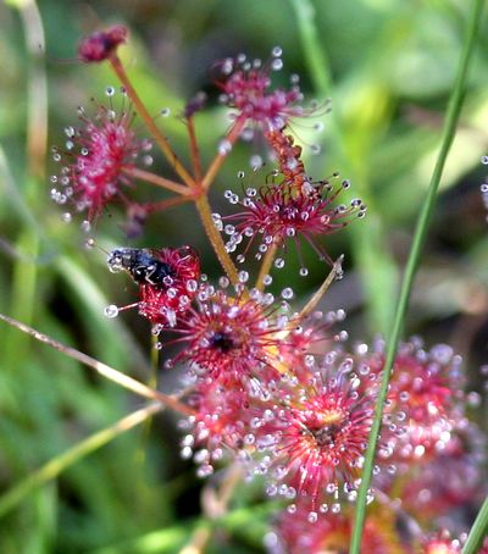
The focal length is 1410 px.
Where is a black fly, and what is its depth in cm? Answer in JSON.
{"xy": [139, 265], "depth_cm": 10.2}
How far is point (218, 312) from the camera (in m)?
0.104
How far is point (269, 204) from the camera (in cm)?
10.4
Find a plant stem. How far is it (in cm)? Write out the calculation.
Position in the image: (150, 122)
Opposite edges: (110, 57), (189, 186)
Apparent span = sqrt((189 - 110)^2 + (186 - 57)^2) = 151 px
Physical span: about 1.1 cm
Depth = focal length * physical span / apparent span = 1410 * 1.1 / 151 = 10.3 cm
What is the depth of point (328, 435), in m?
0.106
